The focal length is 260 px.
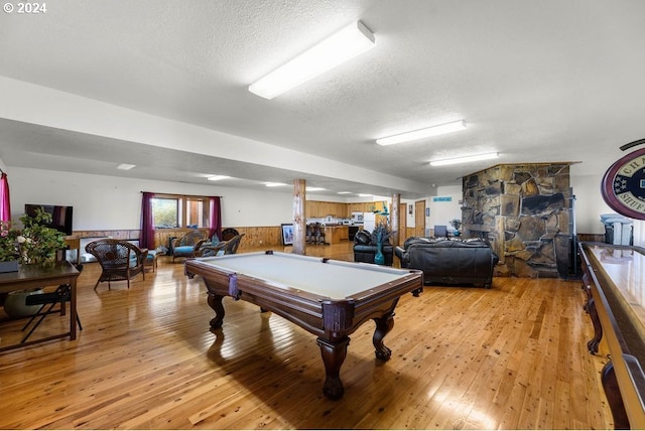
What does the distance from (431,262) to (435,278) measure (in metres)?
0.31

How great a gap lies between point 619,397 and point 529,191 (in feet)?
17.3

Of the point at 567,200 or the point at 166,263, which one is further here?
the point at 166,263

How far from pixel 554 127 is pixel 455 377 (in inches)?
125

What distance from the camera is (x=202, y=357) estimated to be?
7.80ft

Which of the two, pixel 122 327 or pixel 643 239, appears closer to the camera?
pixel 122 327

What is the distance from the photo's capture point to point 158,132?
9.69 ft

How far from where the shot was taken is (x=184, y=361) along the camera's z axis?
7.63ft

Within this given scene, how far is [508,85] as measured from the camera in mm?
2227

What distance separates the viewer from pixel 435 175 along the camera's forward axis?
698cm

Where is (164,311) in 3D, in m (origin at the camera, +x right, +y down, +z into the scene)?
(-2.09, 1.27, 3.50)

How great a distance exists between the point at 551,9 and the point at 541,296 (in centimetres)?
435

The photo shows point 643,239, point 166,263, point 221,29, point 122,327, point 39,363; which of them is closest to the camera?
point 221,29

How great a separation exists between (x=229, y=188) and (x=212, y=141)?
22.3 ft

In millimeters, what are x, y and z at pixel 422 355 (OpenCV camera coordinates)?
(924, 1296, 2438)

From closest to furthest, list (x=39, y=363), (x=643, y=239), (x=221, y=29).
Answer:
(x=221, y=29) → (x=39, y=363) → (x=643, y=239)

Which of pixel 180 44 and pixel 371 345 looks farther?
pixel 371 345

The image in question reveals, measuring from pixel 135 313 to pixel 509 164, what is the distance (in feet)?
22.9

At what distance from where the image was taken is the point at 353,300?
1645mm

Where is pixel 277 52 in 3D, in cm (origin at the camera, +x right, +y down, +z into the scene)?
(-30, -110, 179)

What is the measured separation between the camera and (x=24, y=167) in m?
6.17

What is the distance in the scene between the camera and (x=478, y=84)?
7.27 ft

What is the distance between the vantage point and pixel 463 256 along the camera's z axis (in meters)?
4.70
